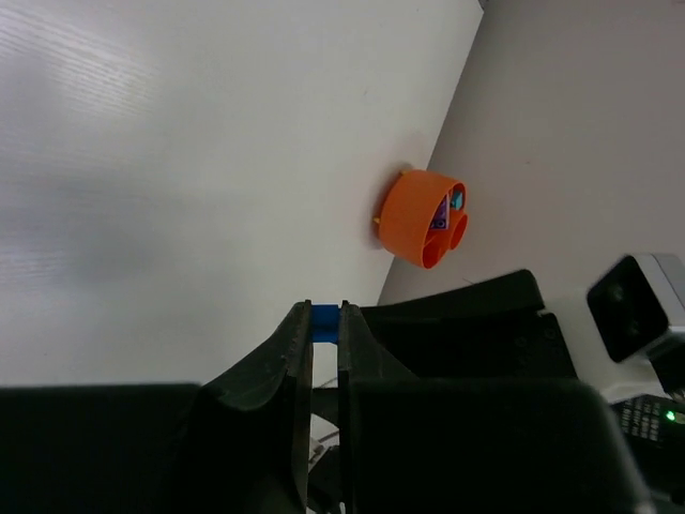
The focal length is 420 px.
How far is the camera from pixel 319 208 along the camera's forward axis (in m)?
0.531

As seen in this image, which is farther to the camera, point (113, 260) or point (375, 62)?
point (375, 62)

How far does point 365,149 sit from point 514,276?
385mm

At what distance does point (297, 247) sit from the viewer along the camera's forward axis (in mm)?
525

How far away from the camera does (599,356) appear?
0.667ft

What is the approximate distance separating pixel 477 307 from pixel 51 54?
0.281m

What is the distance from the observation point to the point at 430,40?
0.590 meters

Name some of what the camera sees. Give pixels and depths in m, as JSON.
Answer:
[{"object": "blue lego", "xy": [323, 327], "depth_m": 0.152}]

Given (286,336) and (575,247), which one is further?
(575,247)

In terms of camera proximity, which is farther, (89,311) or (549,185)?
(549,185)

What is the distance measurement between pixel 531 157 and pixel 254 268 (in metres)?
0.541

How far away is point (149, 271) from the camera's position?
0.358 metres

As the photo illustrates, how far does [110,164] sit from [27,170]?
51 millimetres

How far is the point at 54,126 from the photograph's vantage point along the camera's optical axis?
0.846 feet

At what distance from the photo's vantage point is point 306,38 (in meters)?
0.399

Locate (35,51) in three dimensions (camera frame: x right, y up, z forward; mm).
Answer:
(-176, 117, 236)

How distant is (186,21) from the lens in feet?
0.982

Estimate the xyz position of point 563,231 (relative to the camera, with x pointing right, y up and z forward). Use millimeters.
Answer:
(375, 44, 720)
